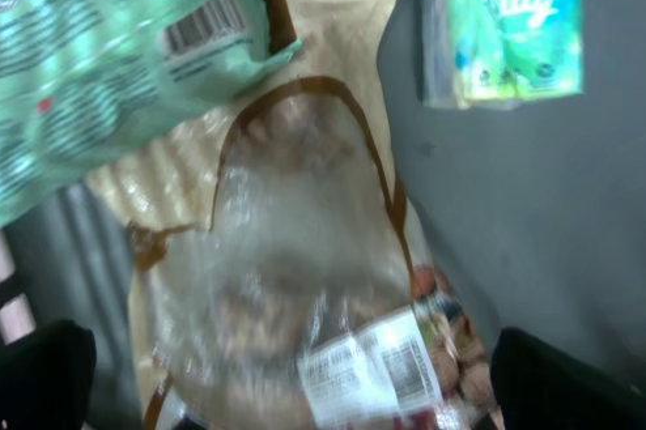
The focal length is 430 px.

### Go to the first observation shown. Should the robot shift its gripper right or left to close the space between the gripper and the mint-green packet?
right

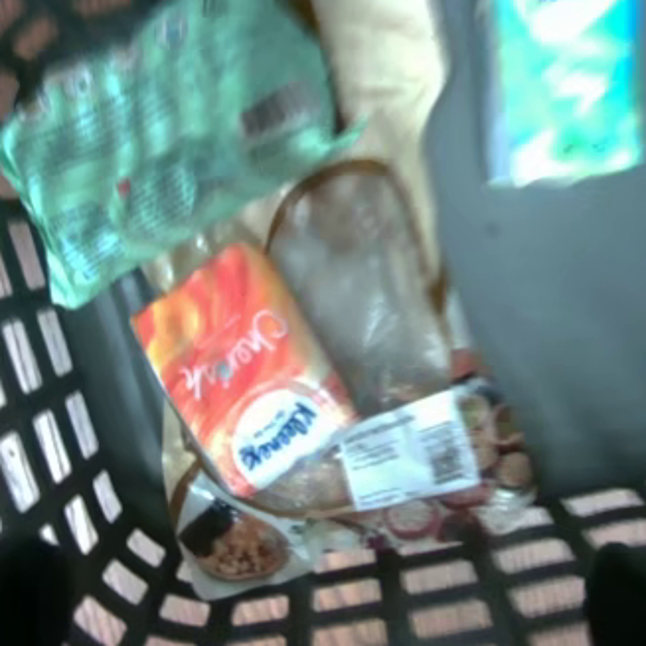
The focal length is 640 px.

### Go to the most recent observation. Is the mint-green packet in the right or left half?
left

